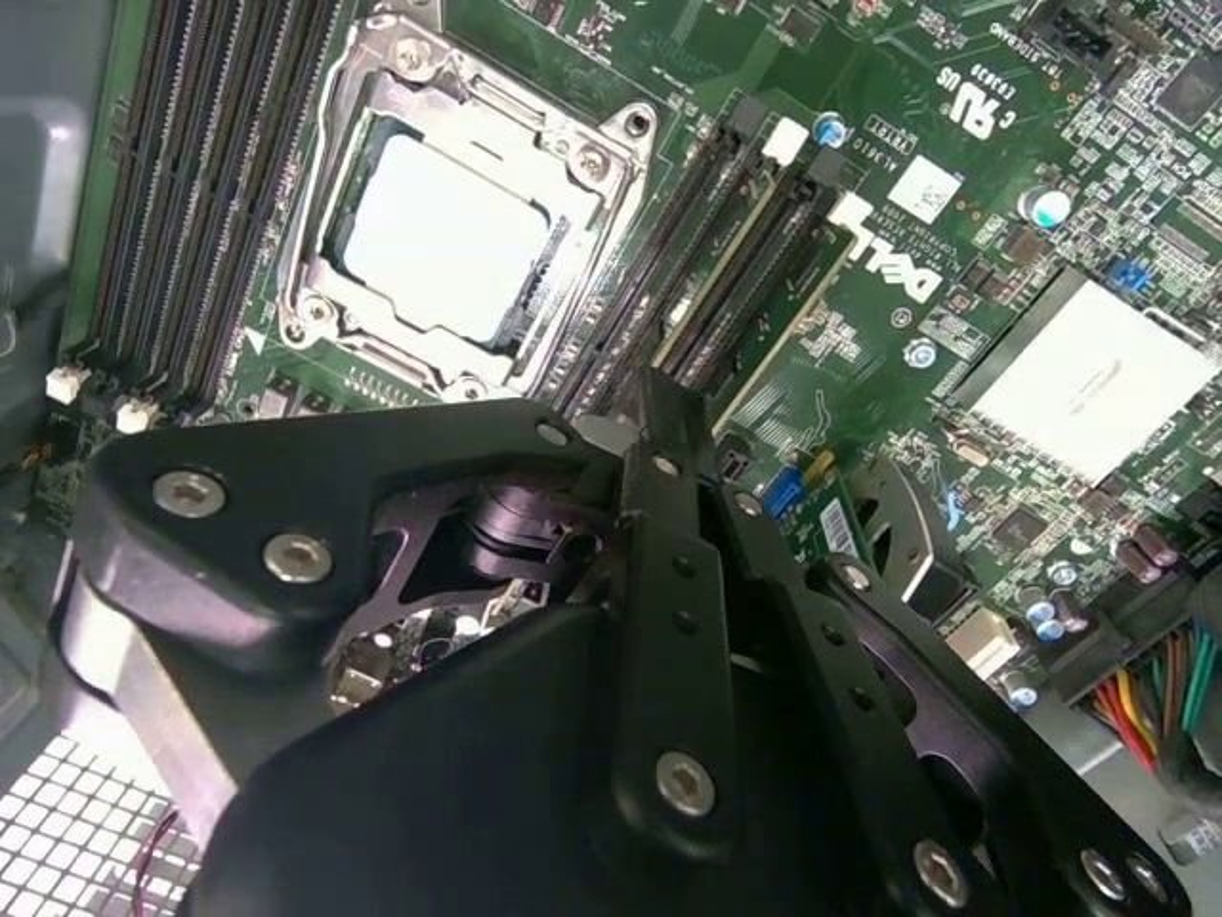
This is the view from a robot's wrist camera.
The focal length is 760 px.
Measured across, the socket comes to 7.5 cm.
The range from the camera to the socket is 18.6 cm.
